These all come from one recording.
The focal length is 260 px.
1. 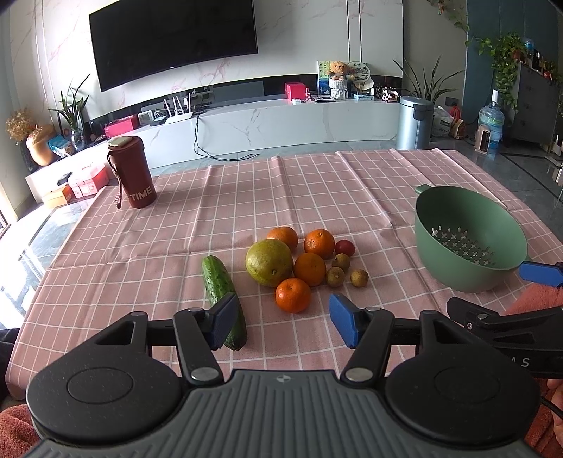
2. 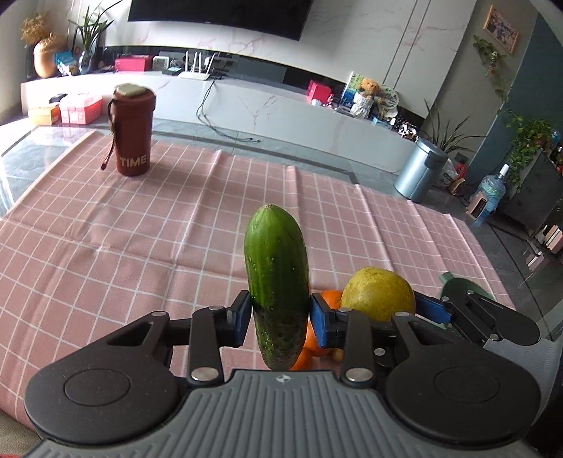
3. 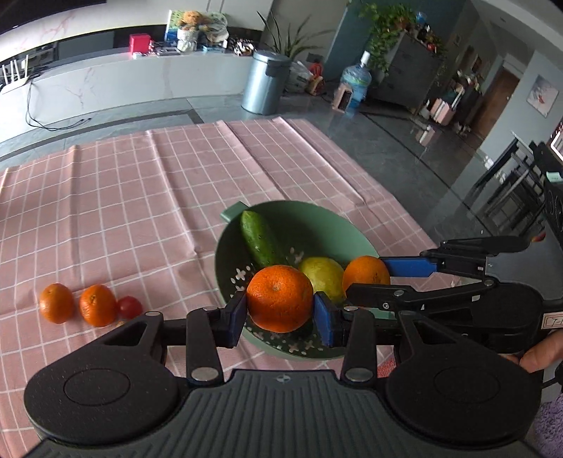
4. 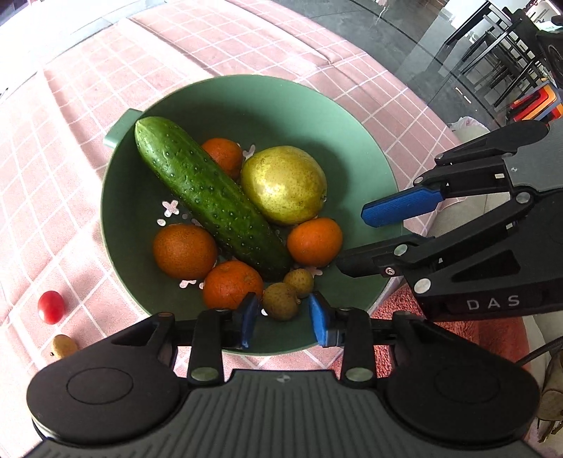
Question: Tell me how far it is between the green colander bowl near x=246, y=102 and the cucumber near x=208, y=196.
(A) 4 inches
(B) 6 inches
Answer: A

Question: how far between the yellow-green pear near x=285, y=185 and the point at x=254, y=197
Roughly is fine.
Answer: 1 inch

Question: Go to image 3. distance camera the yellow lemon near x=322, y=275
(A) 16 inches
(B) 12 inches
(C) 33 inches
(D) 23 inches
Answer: B

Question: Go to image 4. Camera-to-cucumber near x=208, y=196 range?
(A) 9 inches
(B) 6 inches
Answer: B

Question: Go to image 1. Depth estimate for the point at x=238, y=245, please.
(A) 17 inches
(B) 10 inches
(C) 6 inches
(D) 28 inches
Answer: A

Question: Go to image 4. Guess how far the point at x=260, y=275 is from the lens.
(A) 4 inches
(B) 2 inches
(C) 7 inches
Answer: C

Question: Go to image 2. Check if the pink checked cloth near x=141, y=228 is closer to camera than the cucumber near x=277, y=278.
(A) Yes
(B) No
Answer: B

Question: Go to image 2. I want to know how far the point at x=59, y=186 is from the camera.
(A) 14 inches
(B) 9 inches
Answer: A

